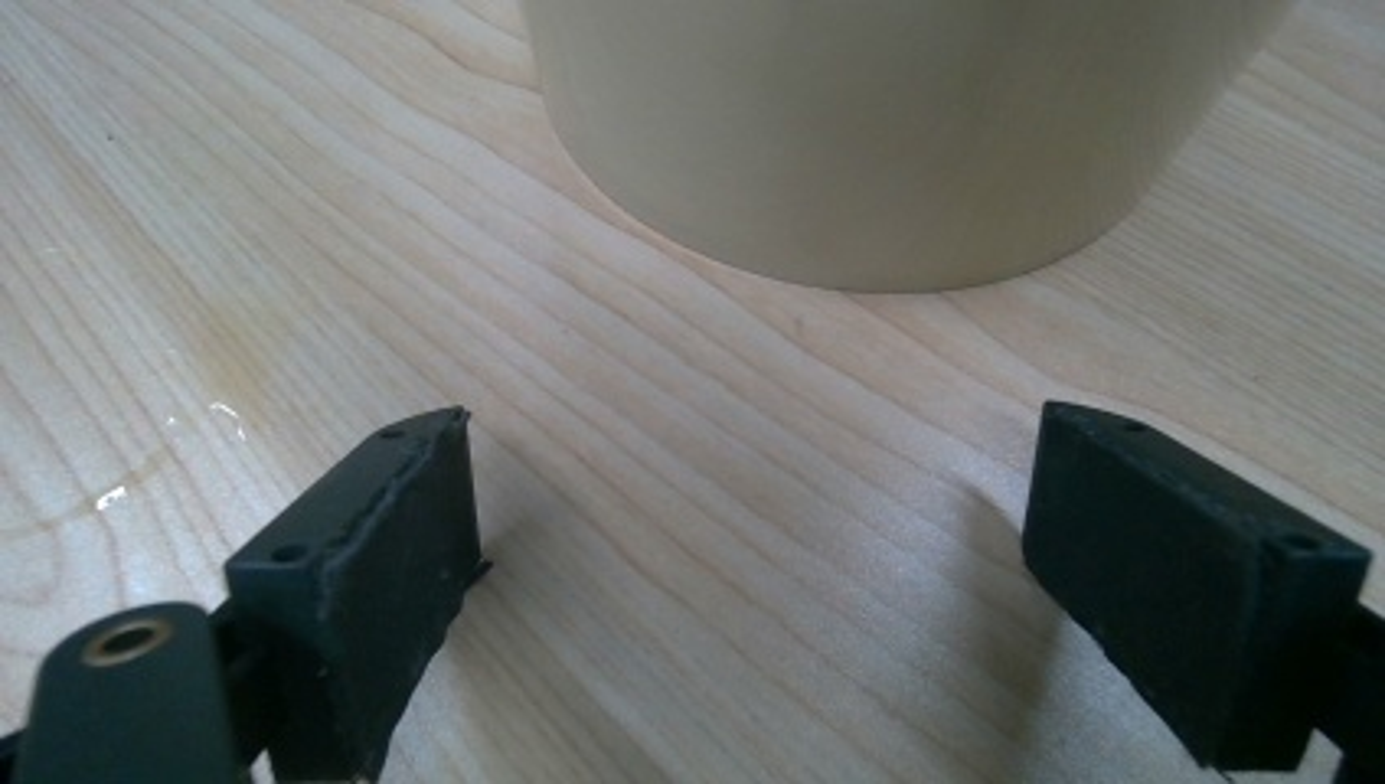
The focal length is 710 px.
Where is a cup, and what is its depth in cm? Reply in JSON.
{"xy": [867, 145], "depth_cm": 9.7}
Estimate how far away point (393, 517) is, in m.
0.062
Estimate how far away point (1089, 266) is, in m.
0.126
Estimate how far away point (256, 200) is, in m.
0.134
